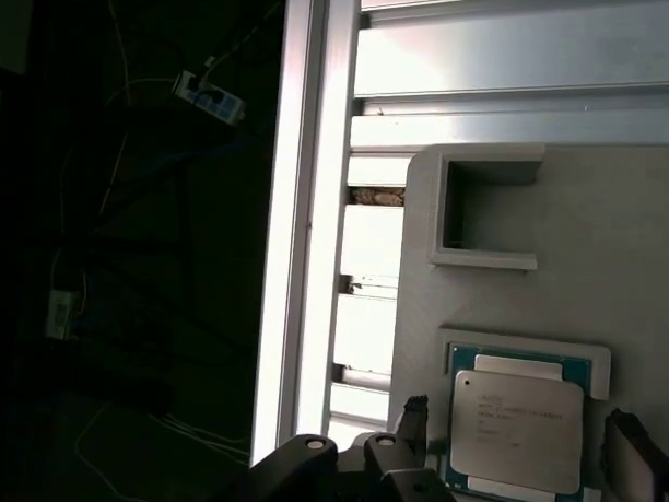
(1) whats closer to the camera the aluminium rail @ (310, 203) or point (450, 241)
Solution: I'd say point (450, 241).
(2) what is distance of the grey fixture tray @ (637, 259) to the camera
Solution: I'd estimate 146 mm.
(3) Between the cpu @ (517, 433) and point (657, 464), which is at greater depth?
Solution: the cpu @ (517, 433)
